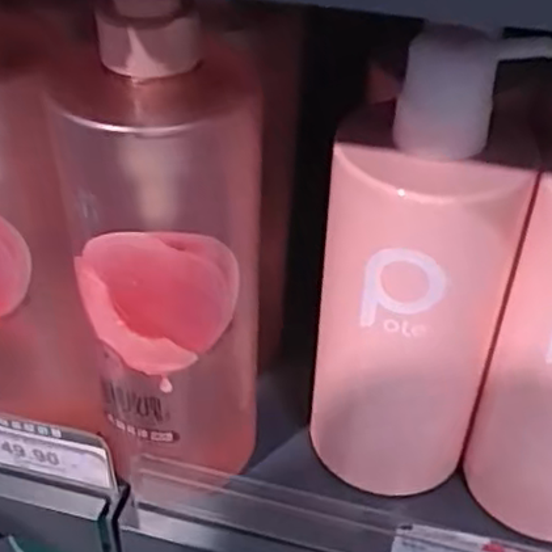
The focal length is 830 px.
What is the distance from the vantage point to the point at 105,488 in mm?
405

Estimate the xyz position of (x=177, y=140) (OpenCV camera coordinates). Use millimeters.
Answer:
(-33, -46, 282)

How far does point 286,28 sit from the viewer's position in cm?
33.1

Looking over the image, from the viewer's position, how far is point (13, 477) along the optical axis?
1.367 feet

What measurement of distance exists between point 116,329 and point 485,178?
155 mm

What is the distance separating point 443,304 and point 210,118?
12.1cm

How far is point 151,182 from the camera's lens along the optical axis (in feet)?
0.992

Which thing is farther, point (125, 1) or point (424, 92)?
point (424, 92)

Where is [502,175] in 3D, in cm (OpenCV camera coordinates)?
(8.4, -3.7, 31.5)

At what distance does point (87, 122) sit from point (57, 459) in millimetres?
190

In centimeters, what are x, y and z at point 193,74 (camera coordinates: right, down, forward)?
(-2.9, -7.1, 29.4)

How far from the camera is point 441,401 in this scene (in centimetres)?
38.3

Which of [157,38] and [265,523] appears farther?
[265,523]

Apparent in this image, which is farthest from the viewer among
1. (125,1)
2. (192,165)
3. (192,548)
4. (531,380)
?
(192,548)

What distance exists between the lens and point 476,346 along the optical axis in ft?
1.187

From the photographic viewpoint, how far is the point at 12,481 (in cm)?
41.8

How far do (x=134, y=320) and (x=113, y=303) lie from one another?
0.036 feet

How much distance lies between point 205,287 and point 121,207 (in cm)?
4.4

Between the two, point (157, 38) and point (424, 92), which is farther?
point (424, 92)

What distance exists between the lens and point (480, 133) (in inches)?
12.57

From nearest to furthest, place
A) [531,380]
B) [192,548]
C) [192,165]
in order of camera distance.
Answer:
[192,165]
[531,380]
[192,548]

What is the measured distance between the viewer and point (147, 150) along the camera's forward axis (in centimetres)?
28.4

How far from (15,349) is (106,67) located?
0.177 metres
